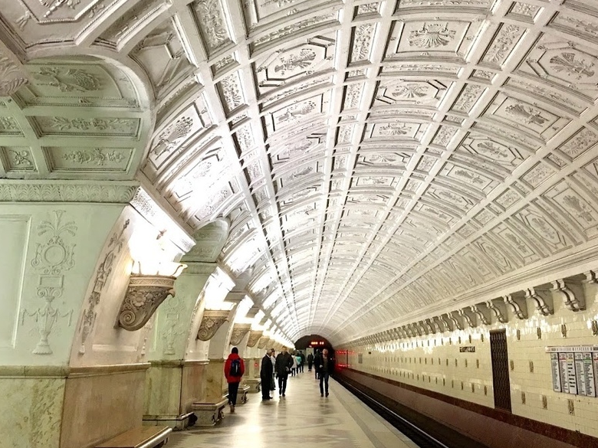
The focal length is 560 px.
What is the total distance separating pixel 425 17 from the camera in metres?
6.65

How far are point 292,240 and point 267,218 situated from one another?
12.7 feet

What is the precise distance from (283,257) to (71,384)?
13.0m

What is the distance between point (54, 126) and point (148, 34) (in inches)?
73.2

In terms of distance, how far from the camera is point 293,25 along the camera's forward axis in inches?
253

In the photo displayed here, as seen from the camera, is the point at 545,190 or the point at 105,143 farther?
the point at 545,190

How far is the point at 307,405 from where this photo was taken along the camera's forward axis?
19562mm

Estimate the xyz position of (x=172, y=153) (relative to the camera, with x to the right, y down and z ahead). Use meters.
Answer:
(-1.72, -0.96, 7.63)

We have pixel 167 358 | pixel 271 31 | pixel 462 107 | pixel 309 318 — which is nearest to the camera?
pixel 271 31

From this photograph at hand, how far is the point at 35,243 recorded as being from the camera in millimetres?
6804

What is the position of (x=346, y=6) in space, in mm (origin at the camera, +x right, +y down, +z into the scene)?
(541, -2455, 6197)

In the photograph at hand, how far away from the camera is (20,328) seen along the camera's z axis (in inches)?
260

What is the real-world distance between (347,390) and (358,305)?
16.4 feet

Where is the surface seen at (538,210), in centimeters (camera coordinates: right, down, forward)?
(478, -26, 1100)

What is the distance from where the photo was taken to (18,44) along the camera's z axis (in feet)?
14.2

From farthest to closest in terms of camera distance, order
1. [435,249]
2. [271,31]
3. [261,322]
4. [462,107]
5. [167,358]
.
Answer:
[261,322], [435,249], [167,358], [462,107], [271,31]

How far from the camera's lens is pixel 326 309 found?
42.1m

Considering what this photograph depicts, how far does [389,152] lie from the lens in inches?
441

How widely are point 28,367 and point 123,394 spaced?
7.16 feet

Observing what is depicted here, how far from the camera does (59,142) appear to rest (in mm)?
6630

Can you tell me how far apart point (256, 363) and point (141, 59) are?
27015 millimetres

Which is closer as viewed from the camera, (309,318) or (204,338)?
(204,338)

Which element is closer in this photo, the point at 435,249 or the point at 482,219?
the point at 482,219
